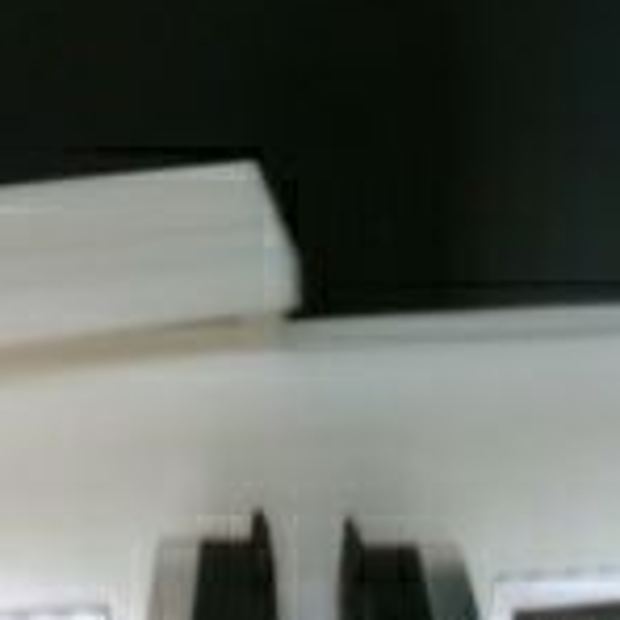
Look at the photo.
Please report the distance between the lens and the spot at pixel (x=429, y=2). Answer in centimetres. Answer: 13.6
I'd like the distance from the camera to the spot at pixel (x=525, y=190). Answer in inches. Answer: 5.7
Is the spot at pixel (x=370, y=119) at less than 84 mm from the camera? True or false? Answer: false
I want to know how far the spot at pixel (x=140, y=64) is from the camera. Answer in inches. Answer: 5.1
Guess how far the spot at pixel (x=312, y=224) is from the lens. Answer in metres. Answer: 0.139
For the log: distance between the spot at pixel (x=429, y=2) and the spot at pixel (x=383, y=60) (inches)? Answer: 0.5
